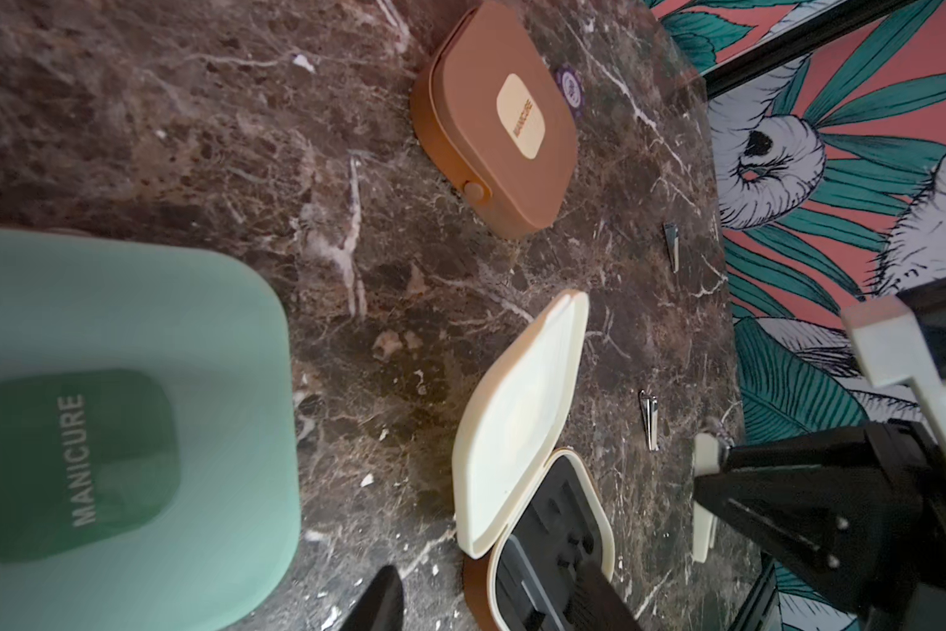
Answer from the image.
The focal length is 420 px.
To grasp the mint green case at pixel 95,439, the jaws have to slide left.
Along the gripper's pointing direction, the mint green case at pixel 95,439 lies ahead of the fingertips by 0.022 m.
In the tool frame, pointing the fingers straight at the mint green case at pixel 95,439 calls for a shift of 0.099 m to the left and 0.021 m up.
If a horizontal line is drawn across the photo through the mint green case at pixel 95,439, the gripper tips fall below it.
